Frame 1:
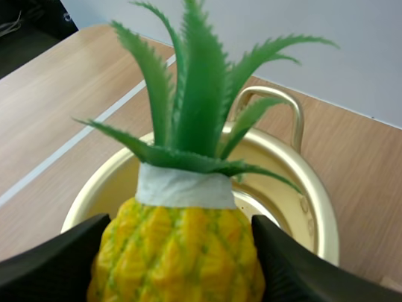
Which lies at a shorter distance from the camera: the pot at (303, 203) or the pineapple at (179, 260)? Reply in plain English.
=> Of the pot at (303, 203) and the pineapple at (179, 260), the one in front from the camera's view is the pineapple.
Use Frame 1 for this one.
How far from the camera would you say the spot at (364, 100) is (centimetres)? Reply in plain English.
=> The camera is separated from the spot at (364, 100) by 27.3cm.
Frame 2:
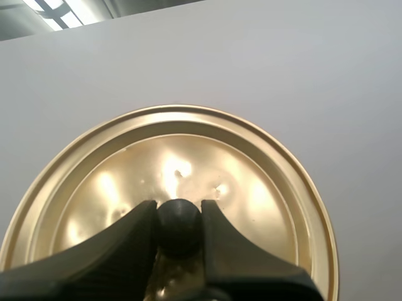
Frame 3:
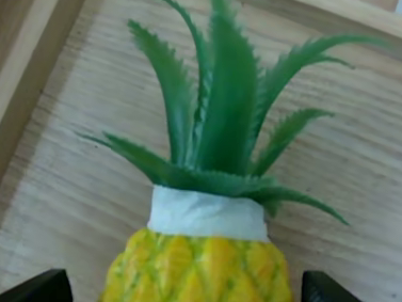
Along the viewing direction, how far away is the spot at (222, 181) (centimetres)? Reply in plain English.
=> In this image, the depth of the spot at (222, 181) is roughly 10.4cm.
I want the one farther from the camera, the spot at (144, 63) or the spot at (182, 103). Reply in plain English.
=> In this photo, of the spot at (144, 63) and the spot at (182, 103), the more distant one is the spot at (144, 63).
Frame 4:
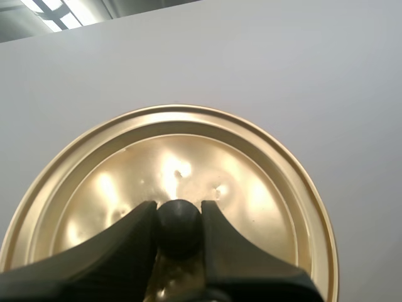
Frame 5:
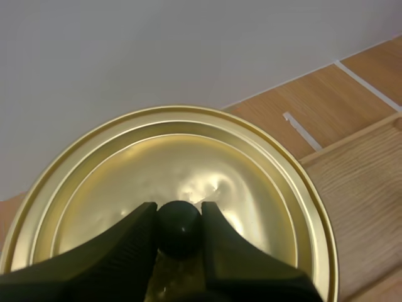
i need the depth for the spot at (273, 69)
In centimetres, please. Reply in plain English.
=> The distance from the camera to the spot at (273, 69) comes out to 39.8cm.
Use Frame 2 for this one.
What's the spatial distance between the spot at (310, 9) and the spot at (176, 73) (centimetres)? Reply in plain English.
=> The distance of the spot at (310, 9) from the spot at (176, 73) is about 23.9cm.
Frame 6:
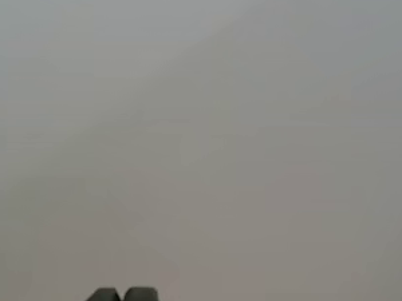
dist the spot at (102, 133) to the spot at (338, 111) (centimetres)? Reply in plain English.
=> A straight line from the spot at (102, 133) to the spot at (338, 111) would be 18.5cm long.
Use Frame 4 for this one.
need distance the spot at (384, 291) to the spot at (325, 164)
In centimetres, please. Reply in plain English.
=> The direct distance between the spot at (384, 291) and the spot at (325, 164) works out to 23.6cm.
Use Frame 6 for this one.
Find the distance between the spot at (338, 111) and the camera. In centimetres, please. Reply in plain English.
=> Measured from the camera, the spot at (338, 111) is 41.2cm away.
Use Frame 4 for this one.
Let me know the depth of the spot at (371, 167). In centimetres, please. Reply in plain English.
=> By my estimate, the spot at (371, 167) is 39.5cm from the camera.
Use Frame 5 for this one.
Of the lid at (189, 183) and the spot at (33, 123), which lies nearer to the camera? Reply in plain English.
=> Of the two, the lid at (189, 183) and the spot at (33, 123), the one nearest the camera is the lid at (189, 183).
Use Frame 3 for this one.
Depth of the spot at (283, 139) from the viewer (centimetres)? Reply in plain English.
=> The camera depth at the spot at (283, 139) is 12.1cm.
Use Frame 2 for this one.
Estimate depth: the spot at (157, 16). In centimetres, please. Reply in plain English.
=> The distance from the camera to the spot at (157, 16) comes out to 40.8cm.
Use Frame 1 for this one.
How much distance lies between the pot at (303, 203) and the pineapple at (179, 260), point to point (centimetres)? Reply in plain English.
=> The distance of the pot at (303, 203) from the pineapple at (179, 260) is about 11.8cm.
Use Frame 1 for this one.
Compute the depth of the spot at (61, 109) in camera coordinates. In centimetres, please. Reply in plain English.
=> The range from the camera to the spot at (61, 109) is 38.2cm.
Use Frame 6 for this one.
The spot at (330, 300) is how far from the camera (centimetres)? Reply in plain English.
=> Looking through the camera, the spot at (330, 300) is about 46.2cm away.
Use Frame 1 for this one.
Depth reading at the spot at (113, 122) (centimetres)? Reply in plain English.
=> The range from the camera to the spot at (113, 122) is 34.9cm.
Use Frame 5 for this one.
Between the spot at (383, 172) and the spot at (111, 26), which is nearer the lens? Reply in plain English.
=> Of the spot at (111, 26) and the spot at (383, 172), the camera is closer to the spot at (111, 26).
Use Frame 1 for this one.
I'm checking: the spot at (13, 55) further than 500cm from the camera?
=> No.
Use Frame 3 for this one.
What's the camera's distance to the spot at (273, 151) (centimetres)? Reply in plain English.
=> The z-distance from the camera to the spot at (273, 151) is 11.9cm.
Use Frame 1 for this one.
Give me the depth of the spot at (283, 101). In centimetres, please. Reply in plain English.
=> The z-distance from the camera to the spot at (283, 101) is 19.1cm.
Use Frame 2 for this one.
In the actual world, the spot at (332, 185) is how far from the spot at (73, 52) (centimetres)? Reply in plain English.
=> Taking depth into account, the spot at (332, 185) and the spot at (73, 52) are 42.4cm apart.
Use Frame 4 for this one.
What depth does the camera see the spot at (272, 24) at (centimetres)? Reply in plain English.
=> The estimated depth of the spot at (272, 24) from the camera is 42.7cm.
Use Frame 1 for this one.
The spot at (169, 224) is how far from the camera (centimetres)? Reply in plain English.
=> The estimated depth of the spot at (169, 224) from the camera is 8.9cm.
